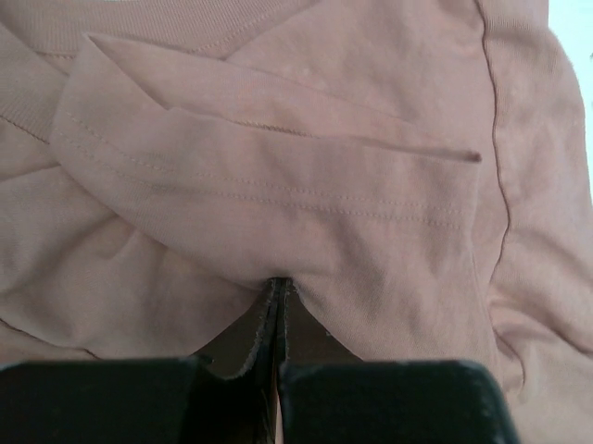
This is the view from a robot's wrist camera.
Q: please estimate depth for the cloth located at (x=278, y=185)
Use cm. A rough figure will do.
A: 14 centimetres
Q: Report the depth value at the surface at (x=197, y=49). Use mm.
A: 134 millimetres
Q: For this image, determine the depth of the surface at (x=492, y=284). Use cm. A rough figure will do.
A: 17 centimetres
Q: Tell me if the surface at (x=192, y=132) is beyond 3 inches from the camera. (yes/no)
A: Yes
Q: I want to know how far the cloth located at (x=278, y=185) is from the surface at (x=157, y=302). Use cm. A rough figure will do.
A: 6 centimetres
